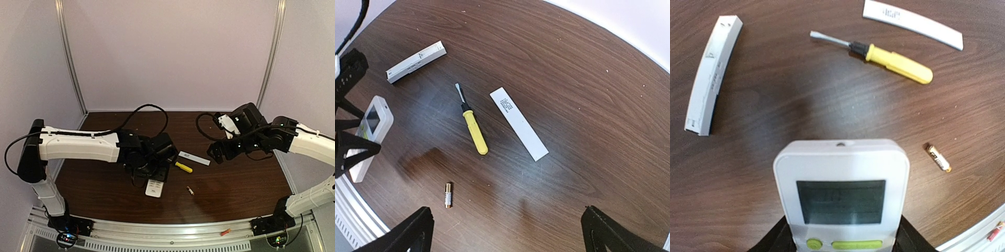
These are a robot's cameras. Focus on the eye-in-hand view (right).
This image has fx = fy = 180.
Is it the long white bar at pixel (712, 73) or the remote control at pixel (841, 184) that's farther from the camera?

The long white bar.

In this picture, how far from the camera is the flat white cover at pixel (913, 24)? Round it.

0.19m.

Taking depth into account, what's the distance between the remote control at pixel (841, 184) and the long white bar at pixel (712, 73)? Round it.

0.19m.

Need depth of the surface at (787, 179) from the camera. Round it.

0.07m.

